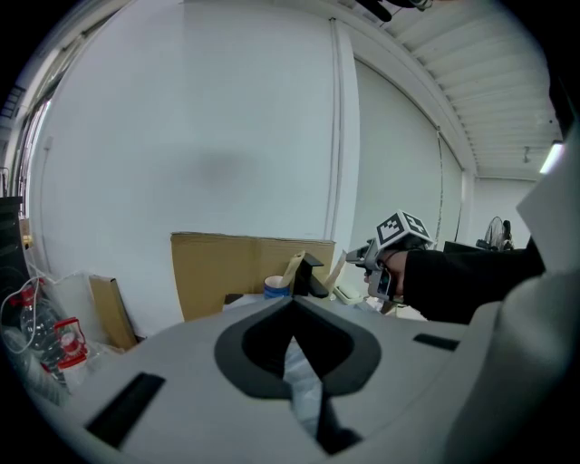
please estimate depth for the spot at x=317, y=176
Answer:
51.0 centimeters
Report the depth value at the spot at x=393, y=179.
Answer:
84.0 centimeters
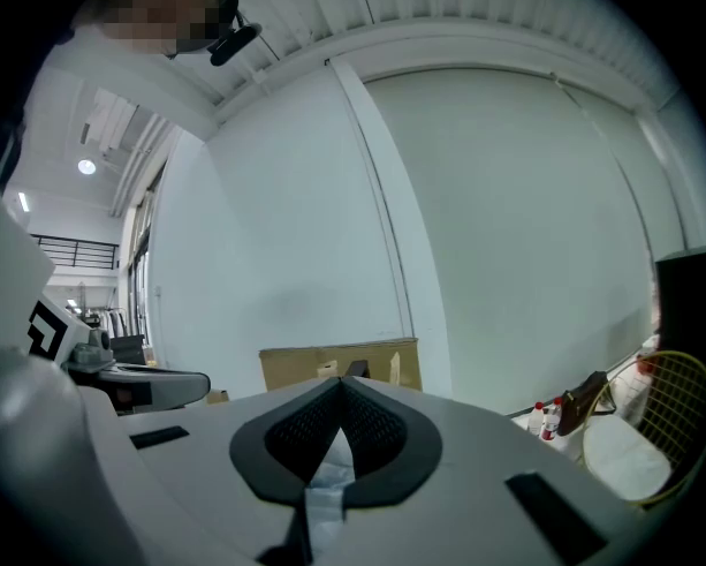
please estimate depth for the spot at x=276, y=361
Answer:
61.7 centimeters
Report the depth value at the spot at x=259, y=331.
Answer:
67.1 centimeters
